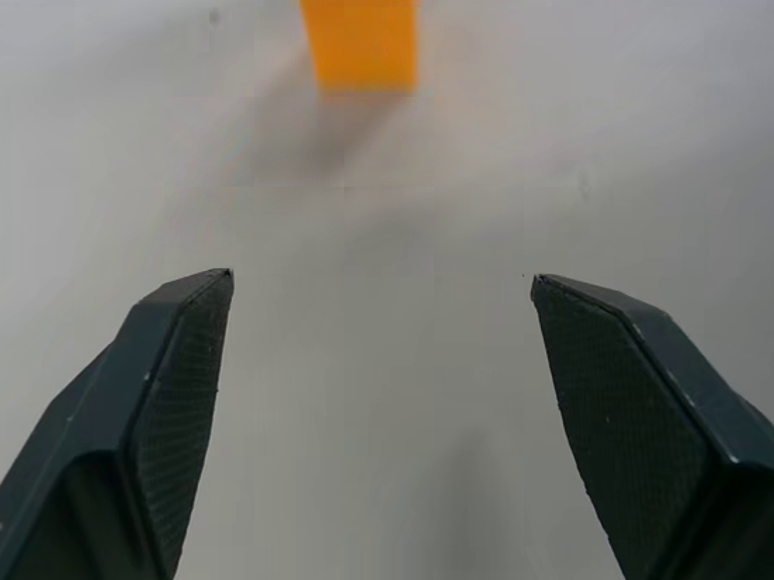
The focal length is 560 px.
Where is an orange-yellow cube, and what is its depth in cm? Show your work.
Location: (358, 13)
Edge pixels: (299, 2), (415, 4)
Size in pixels = sqrt((415 - 299)**2 + (4 - 2)**2) = 116 px
True size ~ 3.4 cm
Depth = focal length * true size / size in pixels = 560 * 3.4 / 116 = 16.4 cm
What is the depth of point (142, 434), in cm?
6.0
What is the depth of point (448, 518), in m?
0.100
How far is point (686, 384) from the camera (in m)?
0.063
